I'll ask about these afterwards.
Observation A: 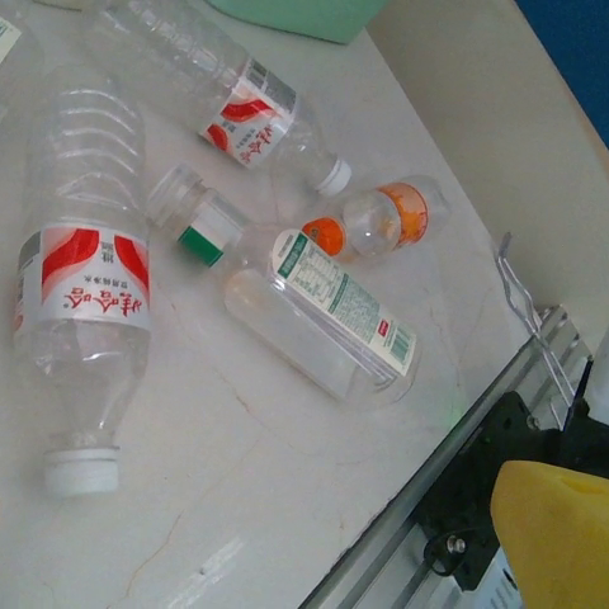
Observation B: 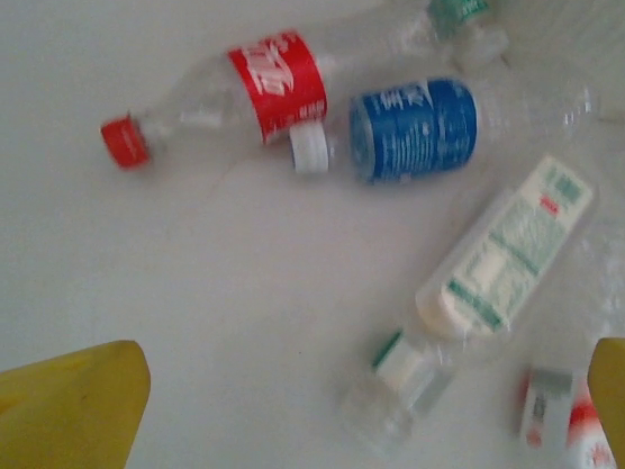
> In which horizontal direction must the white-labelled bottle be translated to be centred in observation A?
right
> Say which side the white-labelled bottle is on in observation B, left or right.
right
